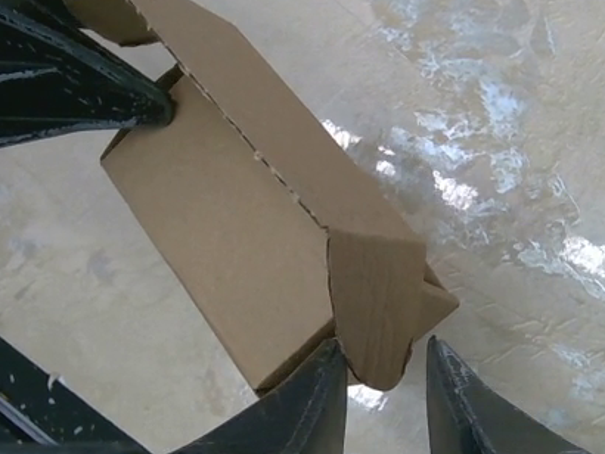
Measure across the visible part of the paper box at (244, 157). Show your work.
Physical size ~ 7.0 cm
Edge pixels: (143, 227), (310, 113)
Apparent size = sqrt((310 - 143)**2 + (227 - 113)**2) = 202 px
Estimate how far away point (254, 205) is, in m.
0.185
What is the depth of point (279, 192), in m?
0.182
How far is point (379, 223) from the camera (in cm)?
17.2
